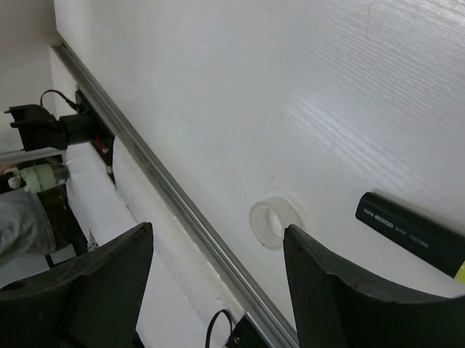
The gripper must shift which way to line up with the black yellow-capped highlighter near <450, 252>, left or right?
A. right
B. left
A
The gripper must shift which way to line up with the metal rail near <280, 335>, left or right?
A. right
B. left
A
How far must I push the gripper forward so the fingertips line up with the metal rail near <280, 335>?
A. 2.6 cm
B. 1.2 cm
A
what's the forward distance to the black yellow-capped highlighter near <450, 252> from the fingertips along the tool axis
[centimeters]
1.2 cm
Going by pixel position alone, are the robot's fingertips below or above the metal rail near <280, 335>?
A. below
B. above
B
